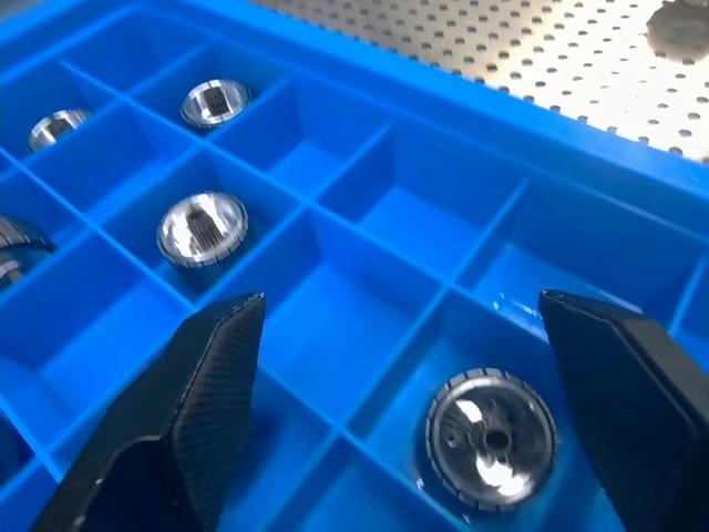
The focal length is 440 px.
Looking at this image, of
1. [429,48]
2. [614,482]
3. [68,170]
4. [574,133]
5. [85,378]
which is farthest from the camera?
[429,48]

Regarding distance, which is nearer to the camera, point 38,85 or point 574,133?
point 574,133

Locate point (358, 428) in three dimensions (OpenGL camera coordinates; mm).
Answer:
(1, -45, -122)

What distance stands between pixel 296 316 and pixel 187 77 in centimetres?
13.7

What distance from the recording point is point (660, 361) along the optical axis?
65 mm

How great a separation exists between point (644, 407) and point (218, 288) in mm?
114

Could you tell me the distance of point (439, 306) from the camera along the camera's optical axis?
129 mm

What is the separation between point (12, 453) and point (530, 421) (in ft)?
0.513

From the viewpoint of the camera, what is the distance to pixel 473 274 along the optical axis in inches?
5.78

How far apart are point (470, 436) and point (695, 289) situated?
74 millimetres

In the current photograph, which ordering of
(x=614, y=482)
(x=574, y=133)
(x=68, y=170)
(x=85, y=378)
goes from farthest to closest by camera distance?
(x=68, y=170) → (x=85, y=378) → (x=574, y=133) → (x=614, y=482)

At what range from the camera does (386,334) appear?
153 mm

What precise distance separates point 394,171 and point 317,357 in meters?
0.085

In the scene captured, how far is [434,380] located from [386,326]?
0.084 ft

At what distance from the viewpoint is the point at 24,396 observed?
13.4cm

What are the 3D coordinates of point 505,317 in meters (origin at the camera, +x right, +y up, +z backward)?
(0.042, -0.014, -0.122)

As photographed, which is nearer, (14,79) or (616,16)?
(14,79)

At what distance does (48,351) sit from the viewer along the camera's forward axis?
0.156 metres

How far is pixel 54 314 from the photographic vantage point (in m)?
0.154

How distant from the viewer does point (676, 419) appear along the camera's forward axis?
0.060 meters

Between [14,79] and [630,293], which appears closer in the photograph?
[630,293]

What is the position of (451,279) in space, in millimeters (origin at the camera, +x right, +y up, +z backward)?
(28, -3, -129)

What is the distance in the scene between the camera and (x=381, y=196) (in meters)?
0.185
